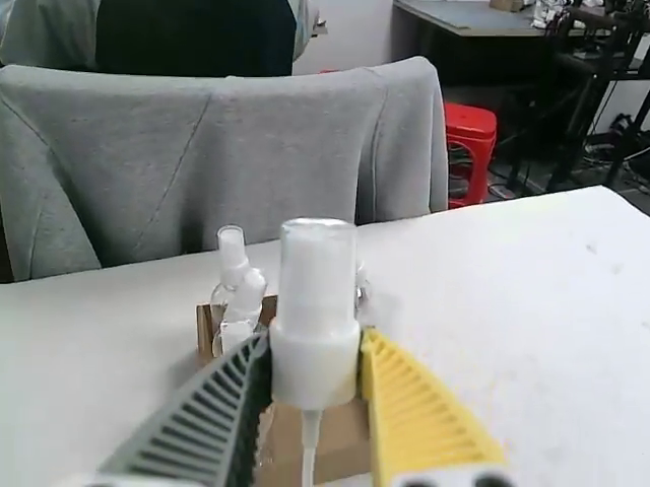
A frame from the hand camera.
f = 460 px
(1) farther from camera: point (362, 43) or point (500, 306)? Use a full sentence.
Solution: Between point (362, 43) and point (500, 306), the greater distance from the camera belongs to point (362, 43).
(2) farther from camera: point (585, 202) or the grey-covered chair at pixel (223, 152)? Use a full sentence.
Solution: Between point (585, 202) and the grey-covered chair at pixel (223, 152), the greater distance from the camera belongs to point (585, 202).
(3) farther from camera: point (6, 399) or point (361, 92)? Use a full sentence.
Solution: Between point (6, 399) and point (361, 92), the greater distance from the camera belongs to point (361, 92).
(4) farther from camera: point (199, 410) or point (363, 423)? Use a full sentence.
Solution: Between point (199, 410) and point (363, 423), the greater distance from the camera belongs to point (363, 423).
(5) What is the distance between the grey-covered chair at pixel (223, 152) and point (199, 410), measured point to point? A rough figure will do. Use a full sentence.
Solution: The distance separating the grey-covered chair at pixel (223, 152) and point (199, 410) is roughly 404 mm.
